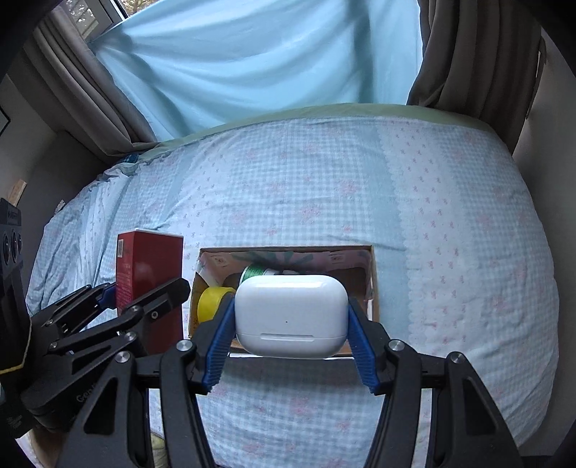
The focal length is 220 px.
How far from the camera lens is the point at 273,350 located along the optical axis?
0.096 m

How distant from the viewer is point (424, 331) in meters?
0.331

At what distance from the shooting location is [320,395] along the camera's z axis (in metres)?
0.331

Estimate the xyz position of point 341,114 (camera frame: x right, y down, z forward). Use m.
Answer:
(0.161, -0.398, 0.568)

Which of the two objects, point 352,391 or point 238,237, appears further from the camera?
point 238,237

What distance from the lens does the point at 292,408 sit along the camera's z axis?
0.328m

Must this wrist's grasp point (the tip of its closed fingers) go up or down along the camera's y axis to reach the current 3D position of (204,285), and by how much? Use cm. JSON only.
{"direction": "down", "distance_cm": 3.7}

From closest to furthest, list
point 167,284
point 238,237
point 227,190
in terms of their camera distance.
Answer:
point 167,284 < point 238,237 < point 227,190

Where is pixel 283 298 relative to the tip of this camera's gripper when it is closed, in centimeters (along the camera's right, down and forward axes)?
(-0.3, -1.4, -3.5)

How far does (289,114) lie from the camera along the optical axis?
62.4 cm

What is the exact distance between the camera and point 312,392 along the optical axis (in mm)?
336

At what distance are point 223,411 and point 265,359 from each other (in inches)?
6.13

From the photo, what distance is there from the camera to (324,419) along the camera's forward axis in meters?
0.306

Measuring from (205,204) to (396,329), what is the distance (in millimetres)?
541

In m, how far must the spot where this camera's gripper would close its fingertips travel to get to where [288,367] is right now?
0.301

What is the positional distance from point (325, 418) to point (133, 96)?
4.627 ft

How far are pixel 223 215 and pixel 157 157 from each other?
510 millimetres

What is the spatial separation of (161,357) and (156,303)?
6.4 cm

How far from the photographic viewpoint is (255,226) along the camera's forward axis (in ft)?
1.625

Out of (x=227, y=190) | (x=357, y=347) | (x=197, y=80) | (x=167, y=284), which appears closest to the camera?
(x=357, y=347)

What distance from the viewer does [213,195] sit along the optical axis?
0.566 m

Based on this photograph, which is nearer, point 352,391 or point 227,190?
point 352,391

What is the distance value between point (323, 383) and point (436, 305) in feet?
0.842

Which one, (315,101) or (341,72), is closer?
(341,72)

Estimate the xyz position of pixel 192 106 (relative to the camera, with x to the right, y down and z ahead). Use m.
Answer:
(-0.458, -0.664, 0.822)

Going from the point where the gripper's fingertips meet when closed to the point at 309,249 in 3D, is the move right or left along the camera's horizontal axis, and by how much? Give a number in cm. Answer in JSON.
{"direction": "right", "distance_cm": 3.3}

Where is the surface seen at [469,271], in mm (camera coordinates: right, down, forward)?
(374, 51, 338)
